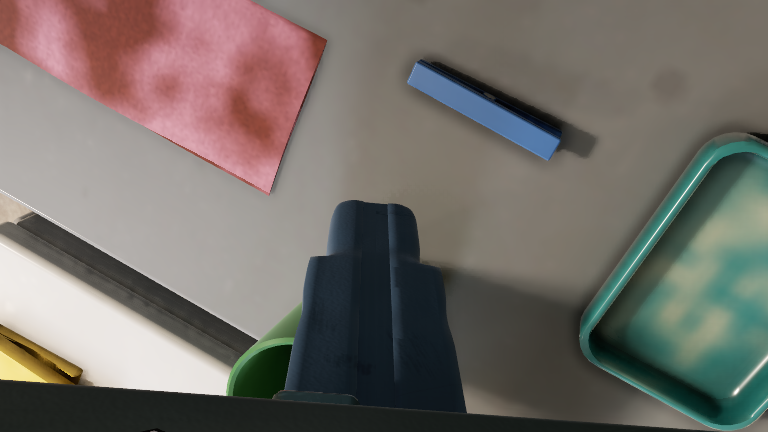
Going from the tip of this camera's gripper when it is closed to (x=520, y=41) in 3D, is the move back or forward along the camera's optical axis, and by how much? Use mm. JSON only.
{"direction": "forward", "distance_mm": 114}

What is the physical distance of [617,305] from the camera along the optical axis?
0.30 meters

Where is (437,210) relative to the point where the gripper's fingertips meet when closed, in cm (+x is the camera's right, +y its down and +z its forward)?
(3.0, -0.8, 15.3)

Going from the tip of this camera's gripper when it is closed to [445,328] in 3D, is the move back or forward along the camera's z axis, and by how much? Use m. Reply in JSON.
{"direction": "back", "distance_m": 0.050}

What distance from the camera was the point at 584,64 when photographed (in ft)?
0.90

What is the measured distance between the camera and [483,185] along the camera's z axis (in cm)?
30.6

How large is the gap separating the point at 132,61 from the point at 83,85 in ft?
0.12

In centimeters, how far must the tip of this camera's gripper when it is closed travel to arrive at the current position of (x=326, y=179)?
16.9

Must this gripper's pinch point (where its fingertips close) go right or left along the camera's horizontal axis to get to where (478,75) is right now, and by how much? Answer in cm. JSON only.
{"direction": "right", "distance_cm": 4.6}

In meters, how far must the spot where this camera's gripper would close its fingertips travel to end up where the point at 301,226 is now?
0.18

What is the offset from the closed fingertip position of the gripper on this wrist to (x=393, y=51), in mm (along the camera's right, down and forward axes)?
(8, -81, 131)

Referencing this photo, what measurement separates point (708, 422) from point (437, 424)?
268 mm

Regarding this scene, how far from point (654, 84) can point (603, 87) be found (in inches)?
0.79

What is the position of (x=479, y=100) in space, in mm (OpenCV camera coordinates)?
(42, -50, 279)

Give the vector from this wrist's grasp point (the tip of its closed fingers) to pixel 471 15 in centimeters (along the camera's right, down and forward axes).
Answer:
(4.1, -9.3, 11.6)

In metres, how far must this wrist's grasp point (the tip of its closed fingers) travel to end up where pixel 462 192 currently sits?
0.15

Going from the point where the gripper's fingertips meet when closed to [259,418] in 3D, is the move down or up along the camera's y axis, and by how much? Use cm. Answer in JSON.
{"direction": "down", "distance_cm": 1.8}

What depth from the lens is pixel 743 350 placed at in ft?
0.96

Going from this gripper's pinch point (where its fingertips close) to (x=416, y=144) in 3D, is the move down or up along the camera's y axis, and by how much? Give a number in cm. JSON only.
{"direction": "up", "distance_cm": 4.0}

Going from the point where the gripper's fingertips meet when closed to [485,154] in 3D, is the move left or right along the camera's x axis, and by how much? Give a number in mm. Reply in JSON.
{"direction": "right", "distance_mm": 51}
